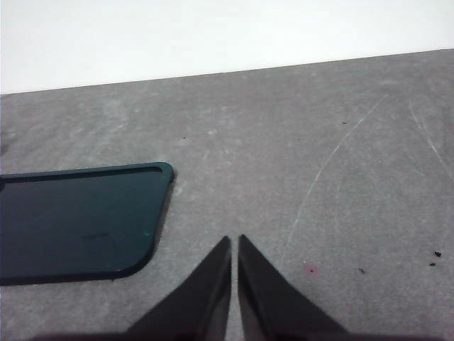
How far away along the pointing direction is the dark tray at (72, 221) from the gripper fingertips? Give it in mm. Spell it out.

One hundred seventy-seven millimetres.

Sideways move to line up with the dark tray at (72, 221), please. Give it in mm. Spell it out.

Left by one hundred sixty-one millimetres.

